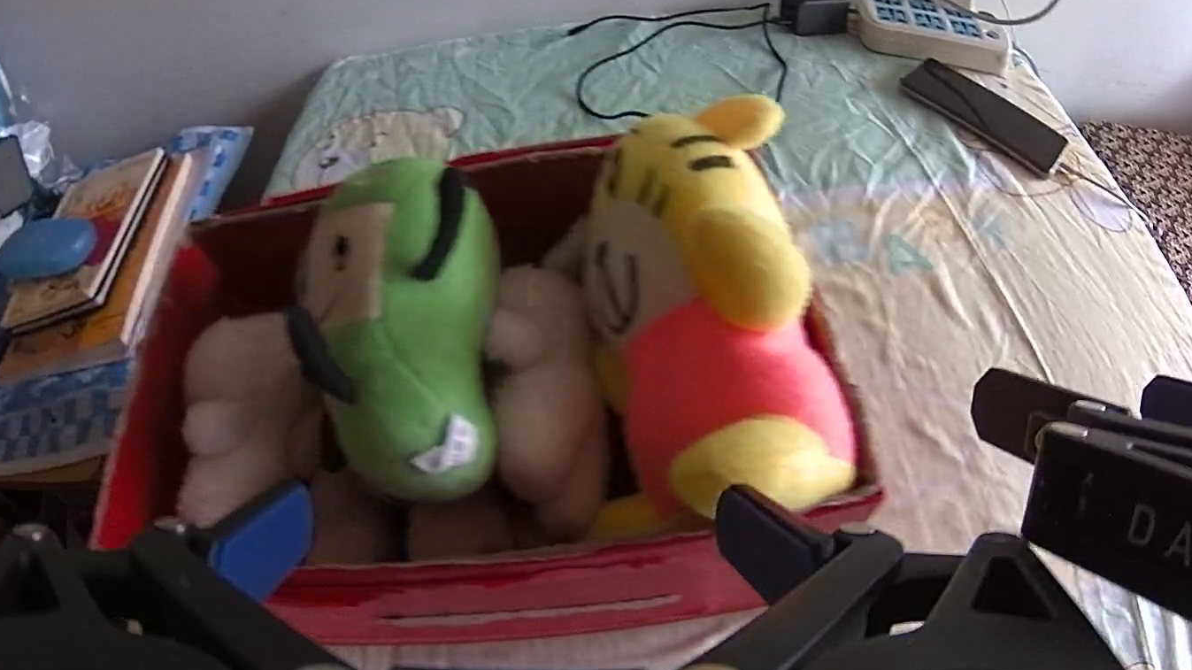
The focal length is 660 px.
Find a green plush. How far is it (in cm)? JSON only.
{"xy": [398, 281], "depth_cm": 21.7}
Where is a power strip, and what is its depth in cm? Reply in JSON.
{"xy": [895, 22], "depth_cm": 51.3}
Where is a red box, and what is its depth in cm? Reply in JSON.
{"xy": [235, 270], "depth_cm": 34.0}
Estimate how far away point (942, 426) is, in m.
0.32
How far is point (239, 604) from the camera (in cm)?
7.2
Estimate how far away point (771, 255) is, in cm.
18.8
